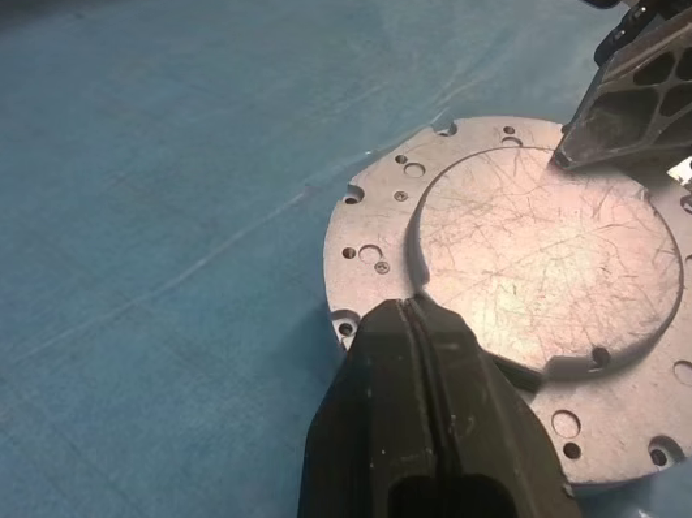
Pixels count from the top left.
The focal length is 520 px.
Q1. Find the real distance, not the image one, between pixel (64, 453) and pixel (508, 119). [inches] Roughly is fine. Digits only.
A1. 6

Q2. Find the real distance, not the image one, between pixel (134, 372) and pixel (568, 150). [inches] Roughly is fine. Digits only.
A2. 5

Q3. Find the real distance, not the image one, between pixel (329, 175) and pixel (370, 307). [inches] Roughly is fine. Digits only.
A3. 4

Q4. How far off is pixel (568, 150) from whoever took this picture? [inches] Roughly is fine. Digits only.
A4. 5

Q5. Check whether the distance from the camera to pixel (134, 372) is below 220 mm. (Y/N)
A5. Y.

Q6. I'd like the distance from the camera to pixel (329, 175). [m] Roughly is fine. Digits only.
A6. 0.20

